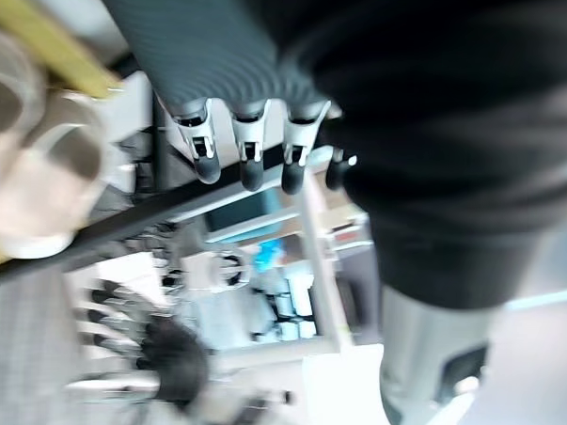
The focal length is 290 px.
Estimate depth: the point at (493, 294). Reply in plain English.
Approximately 9.8 centimeters.
Need to know the nearer one: the point at (25, 138) or the point at (73, 331). Reply in plain English.
The point at (25, 138) is nearer.
How much more distant from the viewpoint is the point at (14, 86) than the point at (399, 365)? Reply in plain English.
18.8 centimeters more distance.
how far between the point at (343, 149) and the point at (399, 365)
Reply in plain English.
I'd say 11.8 centimeters.
Where along the depth axis is the point at (73, 144), counting from the camera? Reply in plain English.
It's about 39.2 centimeters away.
Give the depth of the point at (343, 149) relative to the camera. Reply in plain English.
It's 7.9 centimeters away.
